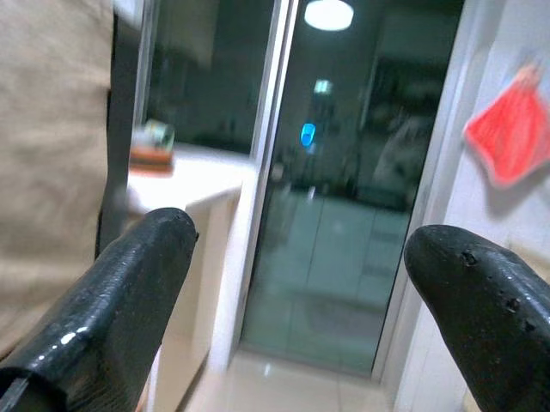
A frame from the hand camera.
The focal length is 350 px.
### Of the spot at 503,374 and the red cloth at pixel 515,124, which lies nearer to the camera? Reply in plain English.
The spot at 503,374 is in front.

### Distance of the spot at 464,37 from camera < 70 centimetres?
no

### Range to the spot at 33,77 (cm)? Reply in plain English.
I'd estimate 38.6 centimetres.

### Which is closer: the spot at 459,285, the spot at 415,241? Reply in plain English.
That would be the spot at 459,285.

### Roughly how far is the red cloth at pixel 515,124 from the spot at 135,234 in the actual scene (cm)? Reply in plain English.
Roughly 113.5 centimetres in a straight line.

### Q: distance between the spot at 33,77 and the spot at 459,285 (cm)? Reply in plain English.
approx 46.2 centimetres

